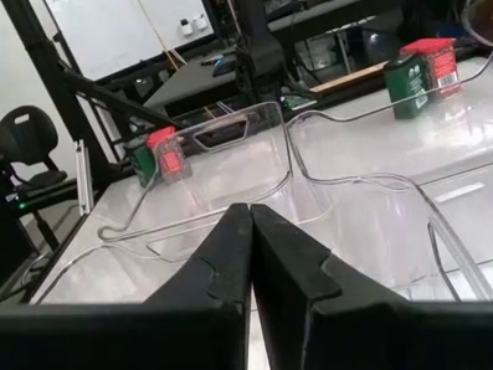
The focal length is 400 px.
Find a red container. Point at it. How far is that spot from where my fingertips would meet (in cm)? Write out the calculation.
Where the fingertips would meet: at (251, 219), depth ≈ 10.9 cm
Red container: at (435, 49), depth ≈ 53.9 cm
Ahead = object depth − fingertip depth = 53.9 − 10.9 = 43.0 cm
Right of the fingertips ≈ 29.2 cm
Down from the fingertips ≈ -15.7 cm
Straight-line distance = √(ahead² + right² + down²) = √(43.0² + 29.2² + (-15.7)²) = 54.3 cm
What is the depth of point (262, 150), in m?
0.648
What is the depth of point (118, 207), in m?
0.652
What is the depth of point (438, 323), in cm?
3.4
